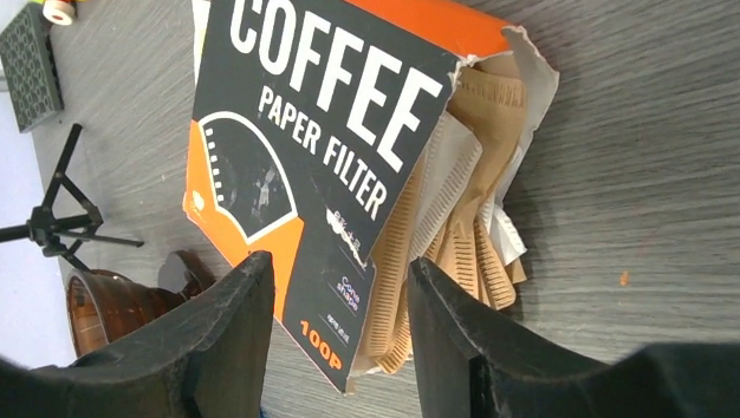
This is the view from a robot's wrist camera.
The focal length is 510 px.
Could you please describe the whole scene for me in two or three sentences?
A torn black and orange box of coffee paper filters lies on a grey wood-grain surface, with brown and whitish filters showing through its open side. Two dark gripper fingers reach in from the bottom of the view. On the left are a brown, cup-like object, a black object with several thin arms, and a dark greyish block.
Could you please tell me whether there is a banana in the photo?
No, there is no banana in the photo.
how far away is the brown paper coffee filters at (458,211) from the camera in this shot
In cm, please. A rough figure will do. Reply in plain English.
Depth: 17 centimetres.
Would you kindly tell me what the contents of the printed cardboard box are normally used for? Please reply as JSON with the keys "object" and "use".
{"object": "paper coffee filters", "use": "holding ground coffee and straining out the grounds while brewing"}
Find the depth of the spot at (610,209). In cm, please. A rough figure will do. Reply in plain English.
Estimated at 16 centimetres.
